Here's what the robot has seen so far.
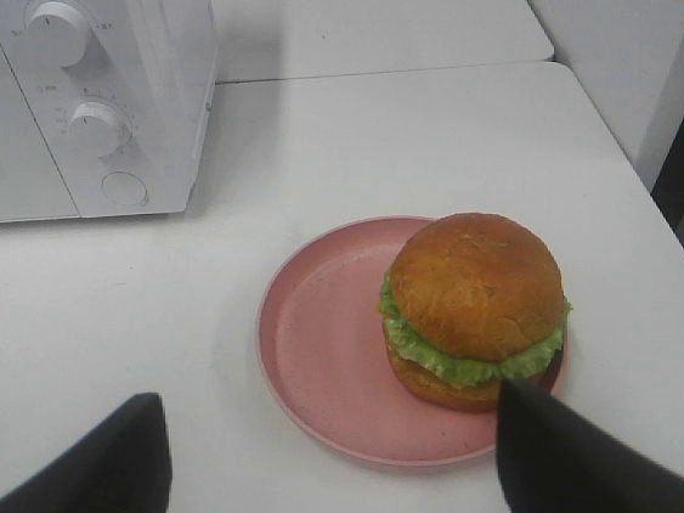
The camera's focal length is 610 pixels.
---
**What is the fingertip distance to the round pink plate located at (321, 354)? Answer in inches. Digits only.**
12.0

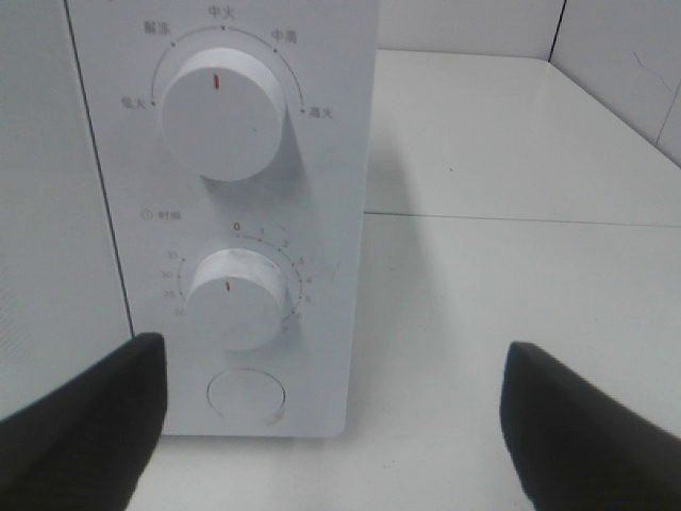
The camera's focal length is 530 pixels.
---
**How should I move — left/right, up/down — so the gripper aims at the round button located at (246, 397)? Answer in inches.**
1.6 to the left, 3.1 down

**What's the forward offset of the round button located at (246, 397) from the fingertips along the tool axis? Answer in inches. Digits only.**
3.8

